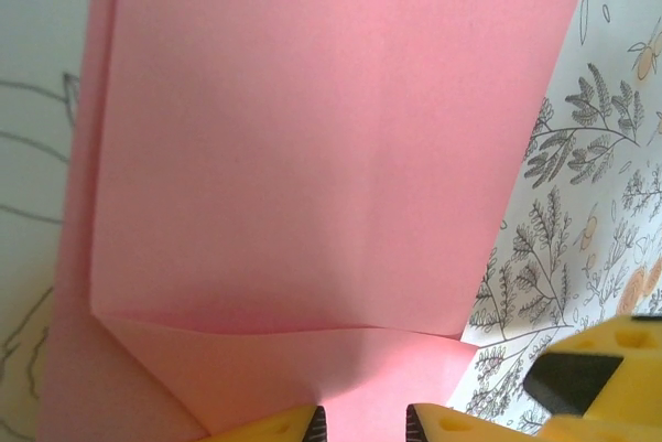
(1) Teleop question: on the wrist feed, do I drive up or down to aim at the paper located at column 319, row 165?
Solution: up
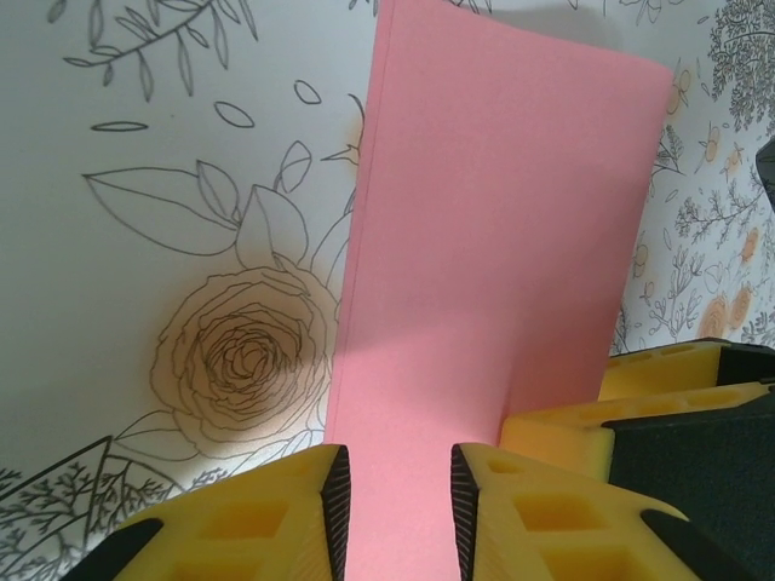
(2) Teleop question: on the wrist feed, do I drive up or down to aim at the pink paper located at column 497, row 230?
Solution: up
